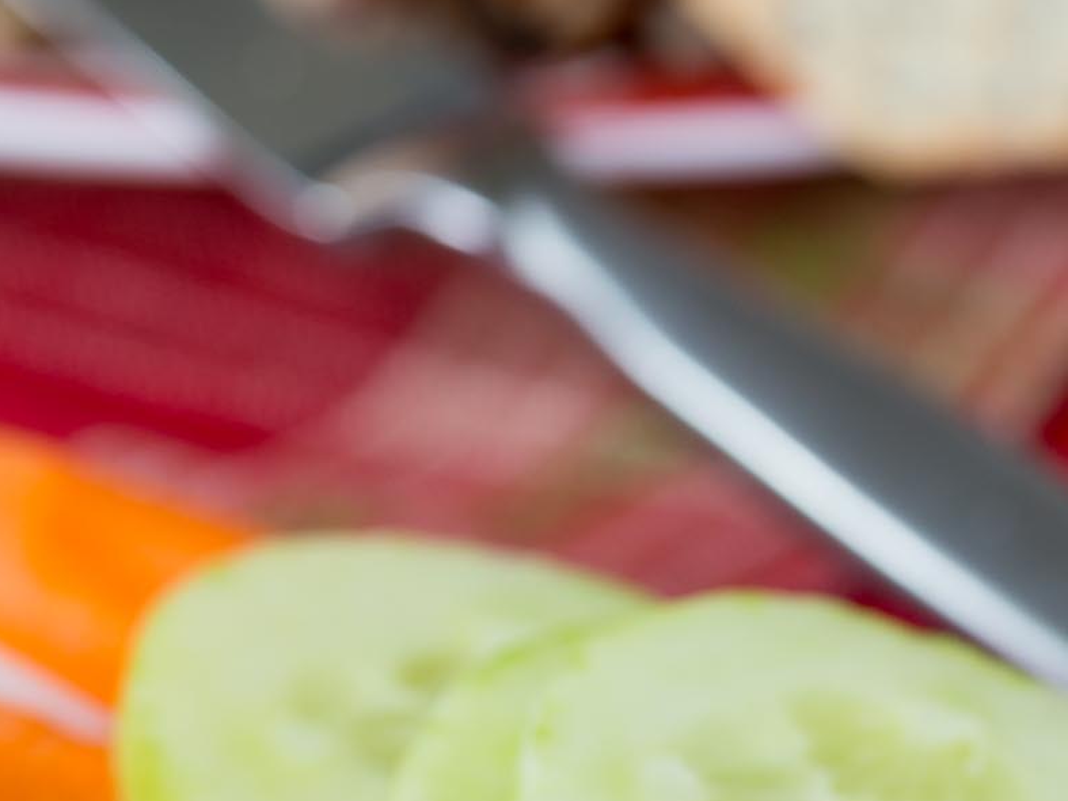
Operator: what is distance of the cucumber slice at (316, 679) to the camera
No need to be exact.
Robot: 32 cm
